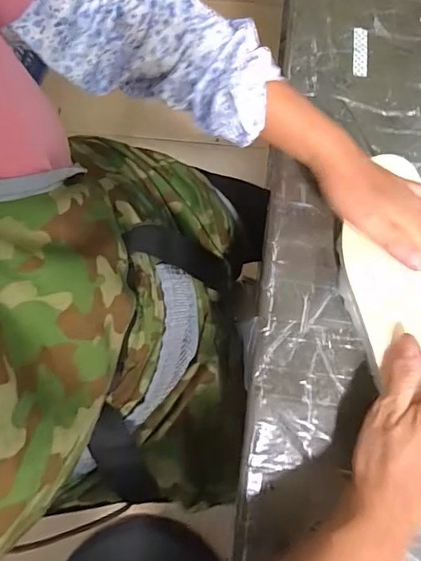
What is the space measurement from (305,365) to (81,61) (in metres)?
0.28

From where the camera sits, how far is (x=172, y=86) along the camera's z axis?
0.967 feet

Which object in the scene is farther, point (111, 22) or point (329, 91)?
point (329, 91)

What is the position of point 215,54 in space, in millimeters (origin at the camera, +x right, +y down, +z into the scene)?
(3, -158, 278)

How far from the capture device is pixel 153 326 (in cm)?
40.0

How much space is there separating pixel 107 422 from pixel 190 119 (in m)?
0.97

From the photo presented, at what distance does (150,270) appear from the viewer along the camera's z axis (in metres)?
0.40

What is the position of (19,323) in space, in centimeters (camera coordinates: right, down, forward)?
(-8.8, 1.4, 23.5)

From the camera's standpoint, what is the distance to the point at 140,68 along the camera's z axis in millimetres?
297

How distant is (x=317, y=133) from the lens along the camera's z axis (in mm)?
305

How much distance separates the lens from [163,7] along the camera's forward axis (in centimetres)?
26.4

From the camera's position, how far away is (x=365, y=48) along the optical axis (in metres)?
0.39

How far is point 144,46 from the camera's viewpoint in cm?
27.2

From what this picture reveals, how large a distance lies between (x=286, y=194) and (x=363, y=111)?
115mm

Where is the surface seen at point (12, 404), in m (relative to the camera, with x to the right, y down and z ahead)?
(-0.079, 0.045, 0.216)

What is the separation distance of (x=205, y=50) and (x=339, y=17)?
21.7cm

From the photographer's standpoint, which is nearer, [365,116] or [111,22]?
[111,22]

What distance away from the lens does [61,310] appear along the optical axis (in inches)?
9.88

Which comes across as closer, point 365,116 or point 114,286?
point 114,286

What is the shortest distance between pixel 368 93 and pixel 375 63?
0.04 m

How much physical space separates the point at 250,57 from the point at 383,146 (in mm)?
176
